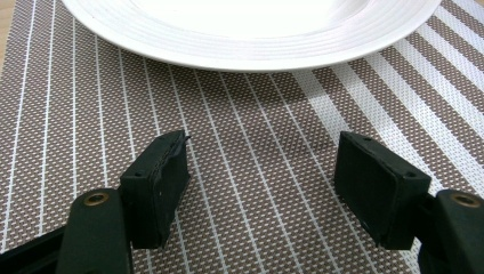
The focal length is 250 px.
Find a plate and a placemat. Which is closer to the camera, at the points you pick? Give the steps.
Plate: pixel (200, 42), depth ≈ 10.4 cm
Placemat: pixel (93, 98), depth ≈ 12.7 cm
Depths: 10.4 < 12.7
Closer to the camera: plate
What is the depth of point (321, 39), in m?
0.11
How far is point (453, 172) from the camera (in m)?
0.11
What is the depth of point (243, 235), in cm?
9.4
